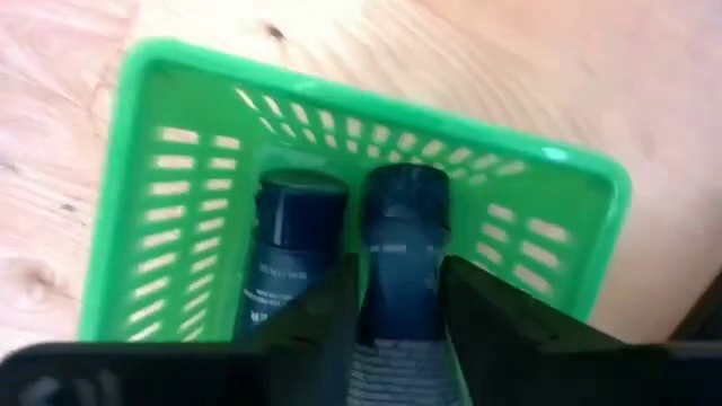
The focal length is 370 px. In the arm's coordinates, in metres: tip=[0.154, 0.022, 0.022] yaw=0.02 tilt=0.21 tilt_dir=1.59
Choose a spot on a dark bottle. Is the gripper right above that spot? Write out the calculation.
Dark bottle: at (403, 265)
Spot straight below the gripper: (399, 269)
Error right in the image ≈ -0.001 m
Error up in the image ≈ 0.007 m
Image right, in the arm's axes = (cos(yaw), sin(yaw)) = (cos(0.02), sin(0.02)) = (1.000, 0.020)
Image up, in the arm's axes = (-sin(yaw), cos(yaw)) = (-0.020, 1.000)
Move = error right * image right + error up * image up = -0.001 * (1.000, 0.020) + 0.007 * (-0.020, 1.000) = (-0.001, 0.007) m
Goal = tip + move = (0.154, 0.022) + (-0.001, 0.007) = (0.153, 0.029) m
Length of the move = sqrt((-0.001)^2 + 0.007^2) = 0.007 m
Lined up (within 0.02 m)? 0.007 < 0.02, so yes
